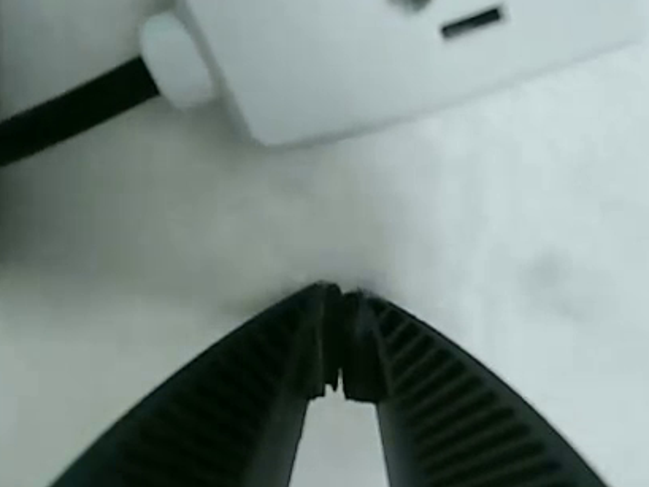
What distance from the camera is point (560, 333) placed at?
0.122 metres

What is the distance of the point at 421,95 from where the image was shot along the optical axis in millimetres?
83

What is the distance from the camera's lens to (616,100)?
0.335 ft

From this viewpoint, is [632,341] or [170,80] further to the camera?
[632,341]

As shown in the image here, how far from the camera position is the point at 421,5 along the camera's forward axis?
7.9 centimetres

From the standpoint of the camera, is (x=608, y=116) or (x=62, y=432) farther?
(x=62, y=432)

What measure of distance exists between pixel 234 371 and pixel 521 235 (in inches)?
1.94

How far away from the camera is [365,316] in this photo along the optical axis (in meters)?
0.114

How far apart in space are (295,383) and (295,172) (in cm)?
3.2

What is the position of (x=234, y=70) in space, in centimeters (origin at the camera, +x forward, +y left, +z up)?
(8.4, 1.1, 2.0)

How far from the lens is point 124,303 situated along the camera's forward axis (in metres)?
0.127

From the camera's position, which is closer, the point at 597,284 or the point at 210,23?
the point at 210,23

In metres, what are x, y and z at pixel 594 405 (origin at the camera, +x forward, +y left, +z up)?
(0.128, -0.048, -0.029)

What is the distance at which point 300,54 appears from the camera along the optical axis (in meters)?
0.082

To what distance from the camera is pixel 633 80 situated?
0.100m

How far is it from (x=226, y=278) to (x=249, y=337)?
0.055 ft

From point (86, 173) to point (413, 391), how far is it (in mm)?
61

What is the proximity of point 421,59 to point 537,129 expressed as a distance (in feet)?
0.105

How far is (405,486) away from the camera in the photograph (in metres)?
0.087

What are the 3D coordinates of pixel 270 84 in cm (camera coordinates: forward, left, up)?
(8.4, 0.6, 1.9)

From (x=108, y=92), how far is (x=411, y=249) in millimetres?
52
